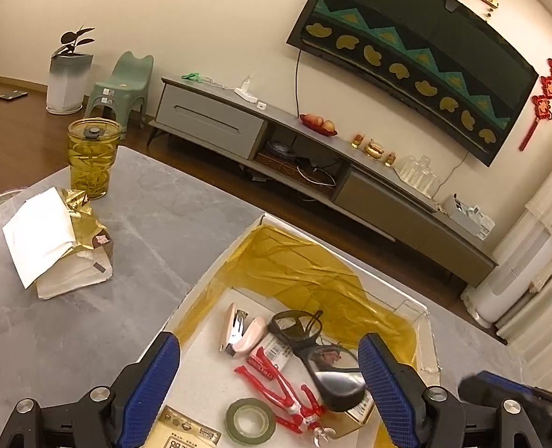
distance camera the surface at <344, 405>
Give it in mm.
221 mm
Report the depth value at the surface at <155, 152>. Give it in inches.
61.4 in
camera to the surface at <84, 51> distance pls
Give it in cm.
154.7 cm
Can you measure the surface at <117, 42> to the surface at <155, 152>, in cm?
100.1 cm
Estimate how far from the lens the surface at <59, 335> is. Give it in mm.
211 mm
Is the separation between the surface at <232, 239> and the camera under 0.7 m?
yep
